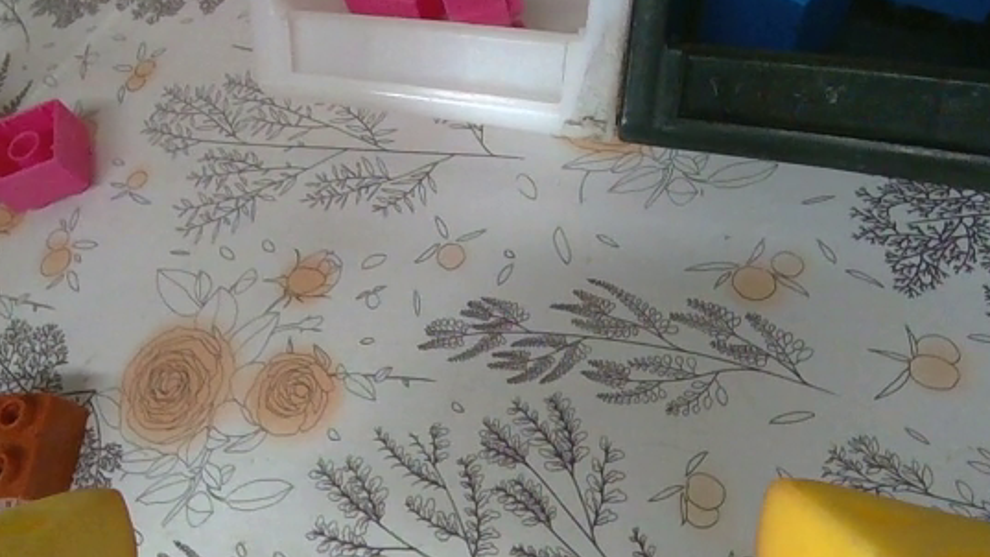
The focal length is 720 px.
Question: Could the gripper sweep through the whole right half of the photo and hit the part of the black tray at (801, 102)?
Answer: yes

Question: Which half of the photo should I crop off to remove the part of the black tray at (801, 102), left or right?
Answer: right

